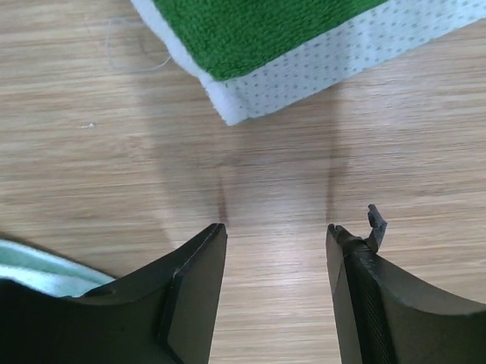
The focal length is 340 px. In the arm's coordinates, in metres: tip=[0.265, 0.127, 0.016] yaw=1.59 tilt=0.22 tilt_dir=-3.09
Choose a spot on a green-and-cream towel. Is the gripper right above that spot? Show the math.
Green-and-cream towel: pixel (265, 45)
Going straight down, the gripper lands at: (275, 223)
Error right in the image ≈ -0.003 m
Error up in the image ≈ 0.078 m
Image right, in the arm's axes = (cos(yaw), sin(yaw)) = (cos(1.59), sin(1.59)) = (-0.019, 1.000)
Image up, in the arm's axes = (-sin(yaw), cos(yaw)) = (-1.000, -0.019)
Move = error right × image right + error up × image up = -0.003 × (-0.019, 1.000) + 0.078 × (-1.000, -0.019) = (-0.078, -0.004) m
New position = tip + move = (0.265, 0.127) + (-0.078, -0.004) = (0.187, 0.123) m
Distance to move = √((-0.078)² + (-0.004)²) = 0.078 m
Lined up (within 0.02 m)? 0.078 ≥ 0.02, so no
